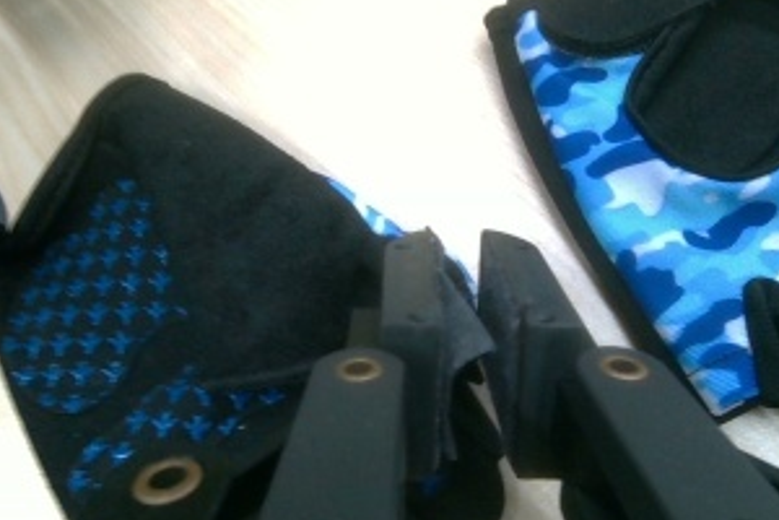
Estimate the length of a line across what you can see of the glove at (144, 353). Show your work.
Real size ~ 7.2 cm
Edge pixels: (60, 502), (266, 140)
Apparent size = sqrt((266 - 60)**2 + (502 - 140)**2) = 417 px
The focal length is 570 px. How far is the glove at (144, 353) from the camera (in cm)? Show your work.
Depth = focal length * real size / apparent size = 570 * 7.2 / 417 = 9.8 cm
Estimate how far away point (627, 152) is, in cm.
12.0
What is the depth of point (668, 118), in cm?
12.4
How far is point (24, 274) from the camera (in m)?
0.129
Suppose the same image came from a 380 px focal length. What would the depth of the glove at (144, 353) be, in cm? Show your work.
Depth = focal length * real size / apparent size = 380 * 7.2 / 417 = 6.6 cm
